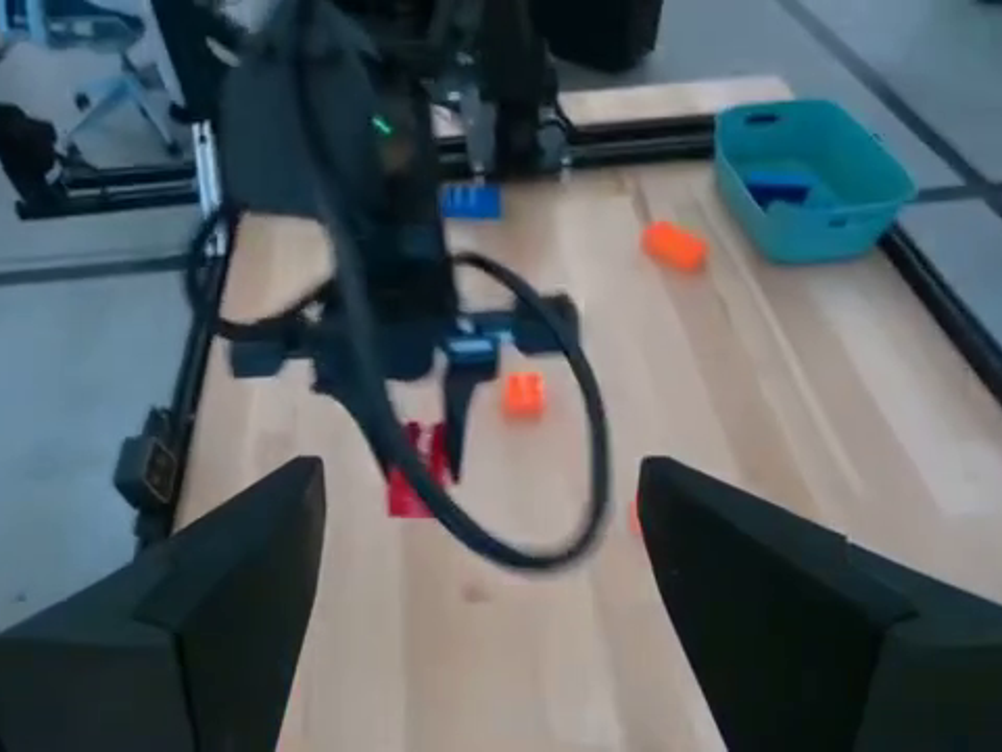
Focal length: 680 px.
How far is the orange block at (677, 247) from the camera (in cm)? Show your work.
Physical size ≈ 6.7 cm
Edge pixels: (646, 232), (702, 260)
Apparent size = √((702 − 646)² + (260 − 232)²) = 63 px
Depth = focal length × physical size / apparent size = 680 × 6.7 / 63 = 72.3 cm
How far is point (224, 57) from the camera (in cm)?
74.9
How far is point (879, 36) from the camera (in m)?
2.661
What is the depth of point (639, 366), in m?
0.635
